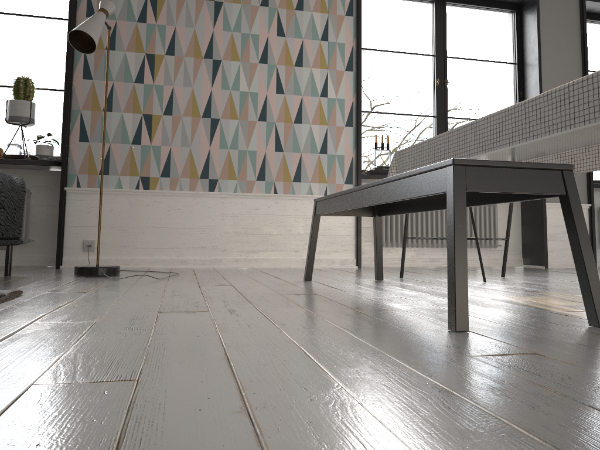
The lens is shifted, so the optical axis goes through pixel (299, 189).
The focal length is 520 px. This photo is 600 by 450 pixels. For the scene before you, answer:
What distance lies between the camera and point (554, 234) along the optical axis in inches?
188

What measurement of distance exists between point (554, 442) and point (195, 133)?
12.4 ft

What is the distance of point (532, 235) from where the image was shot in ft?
16.0

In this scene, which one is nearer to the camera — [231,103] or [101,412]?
[101,412]

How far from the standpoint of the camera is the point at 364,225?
468 centimetres

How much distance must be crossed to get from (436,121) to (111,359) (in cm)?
429

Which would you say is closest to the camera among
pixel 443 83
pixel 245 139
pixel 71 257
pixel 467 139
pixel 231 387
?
pixel 231 387

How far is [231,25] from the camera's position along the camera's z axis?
4276 mm

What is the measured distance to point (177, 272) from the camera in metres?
3.49

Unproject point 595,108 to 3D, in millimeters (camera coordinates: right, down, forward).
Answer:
(958, -264, 1683)

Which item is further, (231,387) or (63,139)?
(63,139)

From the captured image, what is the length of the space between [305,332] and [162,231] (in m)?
2.92

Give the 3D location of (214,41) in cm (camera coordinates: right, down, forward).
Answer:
(-70, -121, 423)

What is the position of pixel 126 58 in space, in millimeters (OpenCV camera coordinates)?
(-1356, -1024, 4061)

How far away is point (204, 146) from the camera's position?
4.13 m

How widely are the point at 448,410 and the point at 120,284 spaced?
2.19m

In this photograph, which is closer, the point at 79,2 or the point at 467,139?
the point at 467,139

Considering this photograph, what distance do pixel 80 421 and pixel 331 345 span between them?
1.92 ft

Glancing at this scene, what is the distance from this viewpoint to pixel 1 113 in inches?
1272

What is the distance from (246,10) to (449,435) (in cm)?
415

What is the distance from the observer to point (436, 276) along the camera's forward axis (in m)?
3.37

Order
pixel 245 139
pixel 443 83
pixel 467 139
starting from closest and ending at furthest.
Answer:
pixel 467 139 < pixel 245 139 < pixel 443 83

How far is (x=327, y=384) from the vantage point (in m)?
0.82
